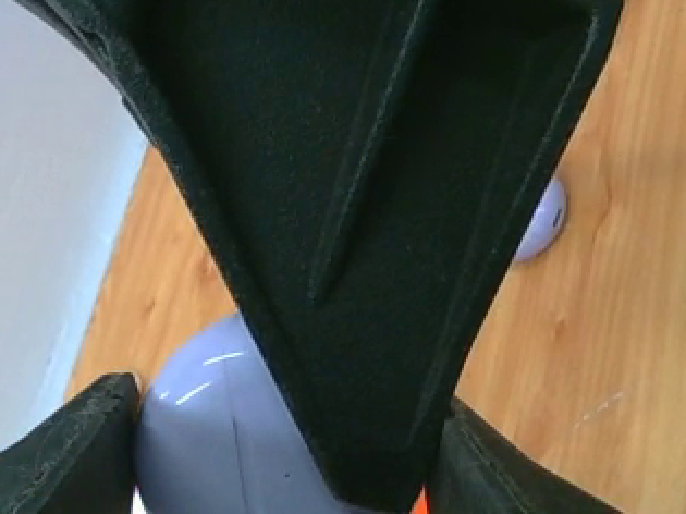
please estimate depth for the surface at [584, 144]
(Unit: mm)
~414 mm.
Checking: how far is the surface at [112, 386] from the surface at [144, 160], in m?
~0.627 m.
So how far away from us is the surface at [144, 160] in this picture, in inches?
~29.1 in.
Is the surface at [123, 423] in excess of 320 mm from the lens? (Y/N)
N.
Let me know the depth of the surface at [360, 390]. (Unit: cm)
~12.4 cm.
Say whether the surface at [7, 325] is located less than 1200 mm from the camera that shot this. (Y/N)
Y.
